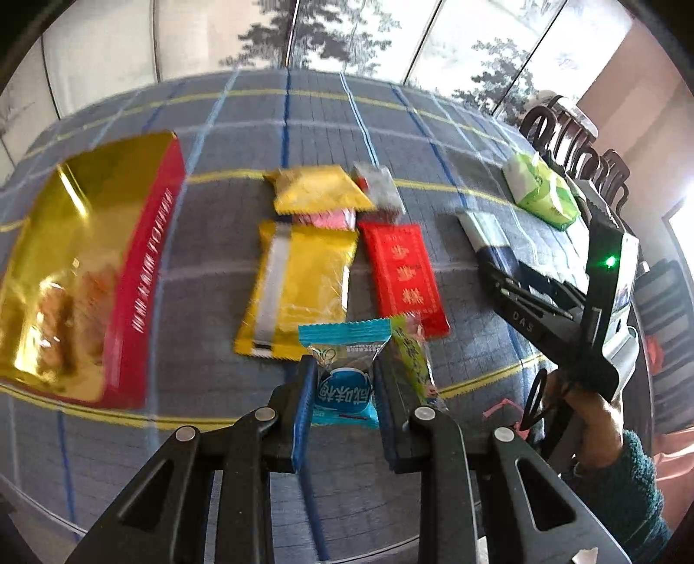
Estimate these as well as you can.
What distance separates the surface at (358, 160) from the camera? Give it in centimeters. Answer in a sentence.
The z-distance from the camera to the surface at (358, 160) is 27.7 centimeters.
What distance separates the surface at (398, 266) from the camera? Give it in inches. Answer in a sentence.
The surface at (398, 266) lies at roughly 8.3 inches from the camera.
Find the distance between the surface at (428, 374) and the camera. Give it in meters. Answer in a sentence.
The surface at (428, 374) sits 0.173 meters from the camera.
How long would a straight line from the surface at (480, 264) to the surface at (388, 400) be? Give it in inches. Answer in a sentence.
The distance separating the surface at (480, 264) and the surface at (388, 400) is roughly 8.3 inches.
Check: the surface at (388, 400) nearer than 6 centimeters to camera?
Nope.
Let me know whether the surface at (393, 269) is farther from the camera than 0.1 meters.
Yep.
